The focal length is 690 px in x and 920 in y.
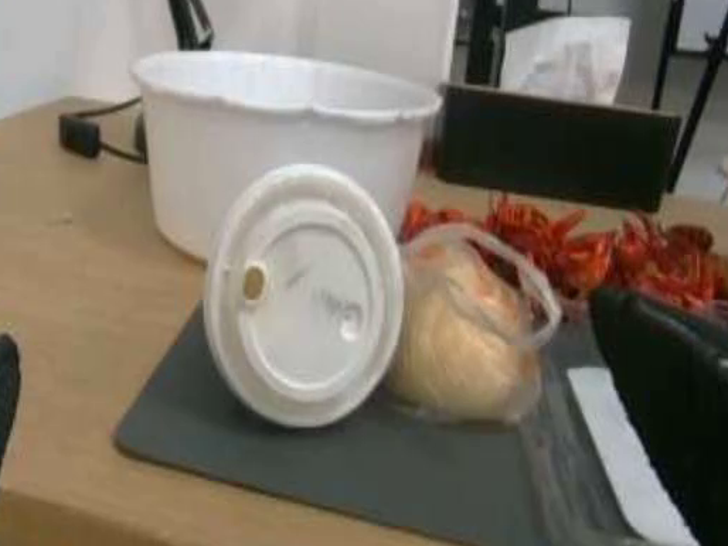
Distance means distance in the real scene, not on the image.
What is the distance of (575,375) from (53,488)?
0.268 metres

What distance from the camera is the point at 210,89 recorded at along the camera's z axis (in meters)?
0.560

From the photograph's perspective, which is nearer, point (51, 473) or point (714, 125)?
point (51, 473)

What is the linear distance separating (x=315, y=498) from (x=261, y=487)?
0.069 ft

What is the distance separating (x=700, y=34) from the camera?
8.276 feet

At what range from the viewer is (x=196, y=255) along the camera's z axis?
1.465 ft

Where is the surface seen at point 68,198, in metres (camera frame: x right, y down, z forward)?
(-0.233, -0.044, 0.522)

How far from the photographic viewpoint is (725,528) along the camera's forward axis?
9.5 centimetres

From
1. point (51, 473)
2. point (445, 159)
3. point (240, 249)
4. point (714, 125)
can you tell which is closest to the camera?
point (51, 473)

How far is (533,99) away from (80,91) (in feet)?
1.815

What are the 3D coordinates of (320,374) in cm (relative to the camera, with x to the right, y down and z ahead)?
(-1.8, 3.2, 29.2)

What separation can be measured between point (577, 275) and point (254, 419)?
247mm

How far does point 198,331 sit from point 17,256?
14.5cm

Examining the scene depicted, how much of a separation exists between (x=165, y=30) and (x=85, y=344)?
570 mm

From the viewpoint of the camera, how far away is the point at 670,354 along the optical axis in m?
0.105

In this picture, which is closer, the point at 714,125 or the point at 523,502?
the point at 523,502

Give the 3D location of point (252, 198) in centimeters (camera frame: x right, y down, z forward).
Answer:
(-4.6, -2.3, 28.5)

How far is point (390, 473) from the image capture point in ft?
0.951

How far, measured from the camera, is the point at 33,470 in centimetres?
24.9

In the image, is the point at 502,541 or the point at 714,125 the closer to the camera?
the point at 502,541

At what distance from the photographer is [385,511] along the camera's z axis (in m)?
0.270

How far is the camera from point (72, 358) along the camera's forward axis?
0.324 meters

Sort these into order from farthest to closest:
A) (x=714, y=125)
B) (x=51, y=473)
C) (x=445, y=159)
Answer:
(x=714, y=125) > (x=445, y=159) > (x=51, y=473)
